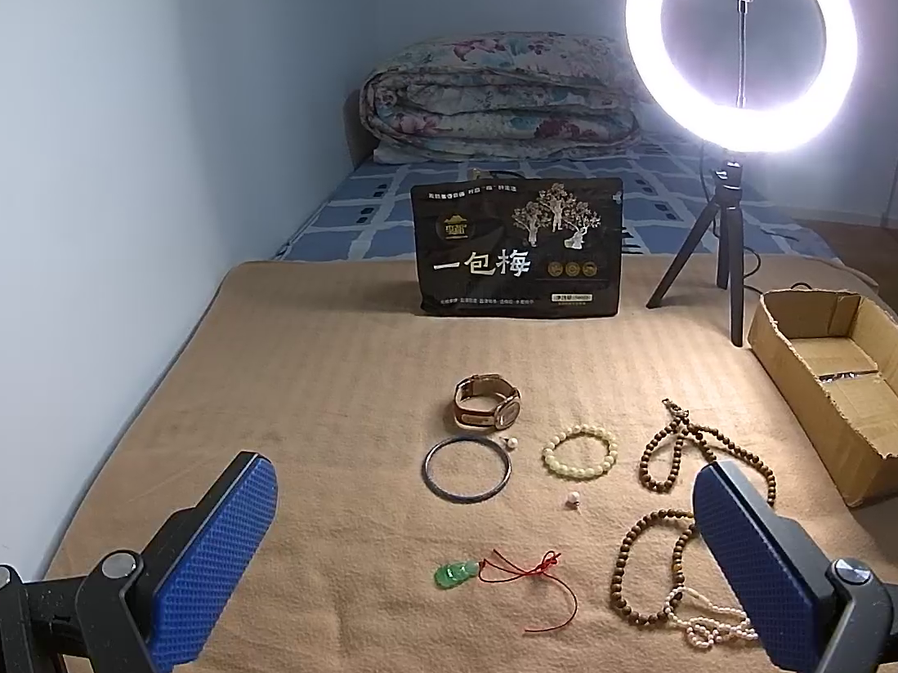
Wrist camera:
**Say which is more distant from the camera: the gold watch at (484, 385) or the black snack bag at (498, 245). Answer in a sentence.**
For the gold watch at (484, 385) versus the black snack bag at (498, 245), the deeper object is the black snack bag.

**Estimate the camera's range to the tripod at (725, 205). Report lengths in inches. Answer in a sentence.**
In this image, the depth of the tripod at (725, 205) is roughly 20 inches.

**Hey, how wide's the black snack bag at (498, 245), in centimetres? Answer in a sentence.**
For the black snack bag at (498, 245), the width is 16 centimetres.

